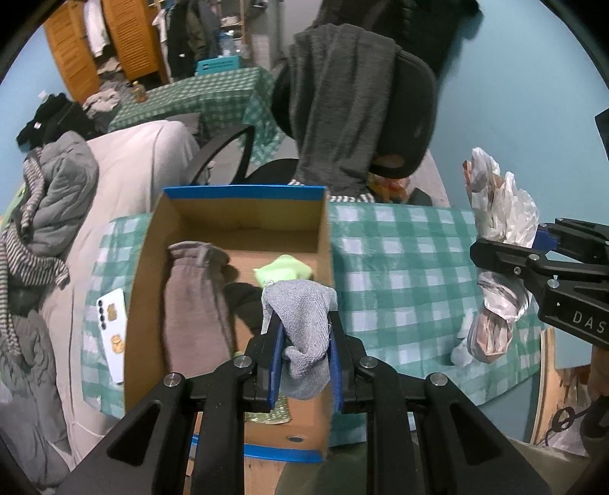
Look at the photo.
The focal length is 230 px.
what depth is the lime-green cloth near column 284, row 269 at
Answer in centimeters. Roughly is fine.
32 cm from the camera.
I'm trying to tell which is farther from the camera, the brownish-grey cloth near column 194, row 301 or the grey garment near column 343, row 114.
I'd go with the grey garment.
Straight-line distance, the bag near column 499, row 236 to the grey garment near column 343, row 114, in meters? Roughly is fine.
Looks like 0.55 m.
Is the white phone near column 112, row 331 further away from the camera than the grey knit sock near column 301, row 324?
yep
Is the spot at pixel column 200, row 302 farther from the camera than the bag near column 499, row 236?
yep
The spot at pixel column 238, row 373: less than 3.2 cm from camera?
nope
